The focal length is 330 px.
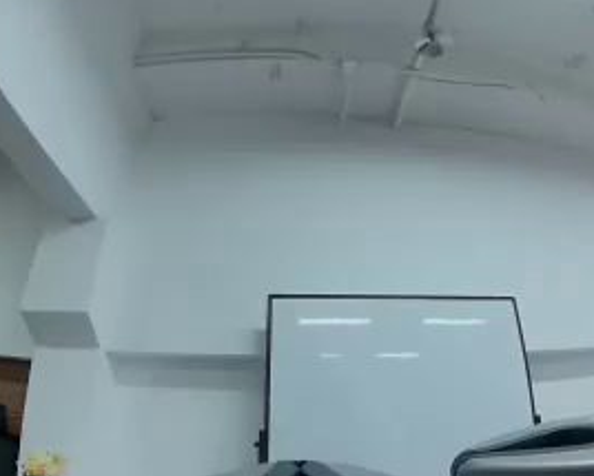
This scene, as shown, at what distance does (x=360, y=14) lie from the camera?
71.40 inches

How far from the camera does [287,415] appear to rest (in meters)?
1.19

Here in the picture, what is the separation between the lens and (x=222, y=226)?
1.82m

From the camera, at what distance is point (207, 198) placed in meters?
1.92

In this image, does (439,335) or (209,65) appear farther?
(209,65)

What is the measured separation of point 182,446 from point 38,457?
647mm

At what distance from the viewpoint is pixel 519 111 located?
2128 mm

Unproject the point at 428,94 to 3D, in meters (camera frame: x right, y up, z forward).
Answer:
(0.856, 0.966, 2.104)

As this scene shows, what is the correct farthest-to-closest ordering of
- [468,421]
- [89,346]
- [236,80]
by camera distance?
[236,80] > [89,346] > [468,421]

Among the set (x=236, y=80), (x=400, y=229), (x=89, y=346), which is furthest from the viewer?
(x=236, y=80)

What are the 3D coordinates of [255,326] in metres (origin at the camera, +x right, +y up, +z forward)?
(-0.194, -0.414, 1.524)

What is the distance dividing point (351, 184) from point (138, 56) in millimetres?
1564

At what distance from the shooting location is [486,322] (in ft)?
4.65

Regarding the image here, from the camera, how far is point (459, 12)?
5.423 feet

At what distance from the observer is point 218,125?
2.26 m

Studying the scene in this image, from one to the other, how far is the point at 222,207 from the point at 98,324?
2.989 feet

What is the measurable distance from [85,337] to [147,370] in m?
0.35

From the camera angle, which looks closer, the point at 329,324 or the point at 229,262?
the point at 329,324

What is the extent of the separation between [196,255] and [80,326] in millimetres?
673

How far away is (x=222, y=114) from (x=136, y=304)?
143.8 centimetres

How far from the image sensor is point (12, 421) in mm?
1333

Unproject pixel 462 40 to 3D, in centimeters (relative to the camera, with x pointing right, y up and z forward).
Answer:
(96.6, 120.3, 180.3)
